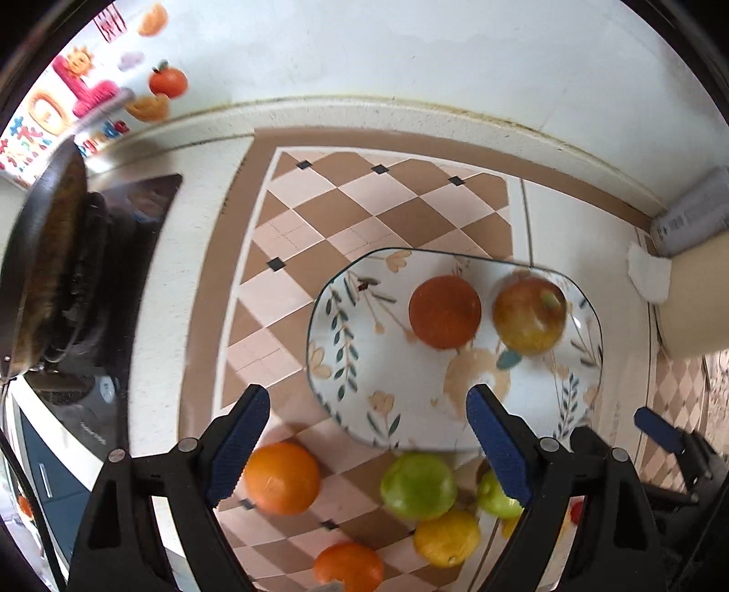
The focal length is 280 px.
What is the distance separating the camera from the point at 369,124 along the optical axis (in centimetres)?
26.9

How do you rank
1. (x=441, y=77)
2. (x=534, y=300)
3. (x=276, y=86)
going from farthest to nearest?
(x=276, y=86) → (x=441, y=77) → (x=534, y=300)

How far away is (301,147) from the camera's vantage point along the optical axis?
0.909 feet

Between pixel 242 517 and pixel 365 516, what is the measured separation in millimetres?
125

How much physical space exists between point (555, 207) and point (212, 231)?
1.281 ft

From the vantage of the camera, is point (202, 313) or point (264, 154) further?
point (264, 154)

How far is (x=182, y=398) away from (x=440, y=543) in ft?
0.88

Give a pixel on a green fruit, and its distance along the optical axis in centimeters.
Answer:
(418, 485), 16.8 centimeters

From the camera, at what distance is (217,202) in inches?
10.46

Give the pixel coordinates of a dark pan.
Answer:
(46, 264)

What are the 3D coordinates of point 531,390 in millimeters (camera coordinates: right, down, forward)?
(150, 75, 215)

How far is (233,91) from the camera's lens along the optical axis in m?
0.22

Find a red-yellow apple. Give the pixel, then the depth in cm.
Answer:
[529, 317], 17.5 cm

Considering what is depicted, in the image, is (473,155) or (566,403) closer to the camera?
(566,403)

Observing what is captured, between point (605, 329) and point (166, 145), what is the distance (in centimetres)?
63.1

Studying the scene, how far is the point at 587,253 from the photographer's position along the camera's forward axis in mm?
249

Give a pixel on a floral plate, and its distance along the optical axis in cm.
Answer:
[378, 364], 22.3 cm

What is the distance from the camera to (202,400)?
226 mm

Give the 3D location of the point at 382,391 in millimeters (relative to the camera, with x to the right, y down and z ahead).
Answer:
(12, 66, 218)

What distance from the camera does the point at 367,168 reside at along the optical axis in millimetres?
269

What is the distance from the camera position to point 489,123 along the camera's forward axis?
23.5 centimetres
